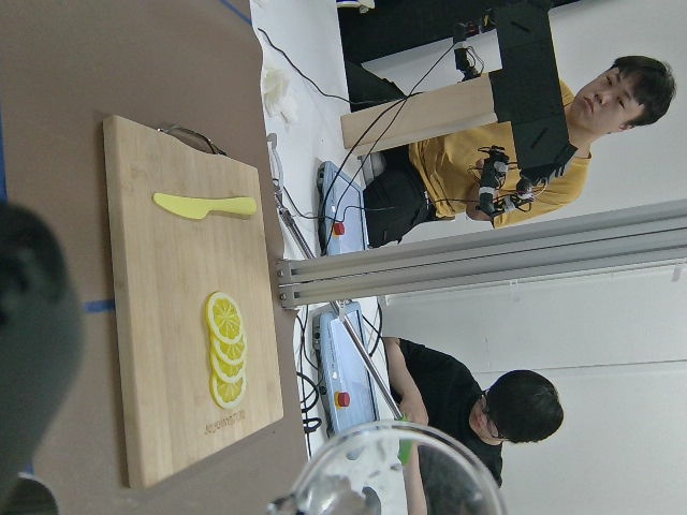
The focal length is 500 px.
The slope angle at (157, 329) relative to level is 0 degrees.
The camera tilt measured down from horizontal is 24 degrees.
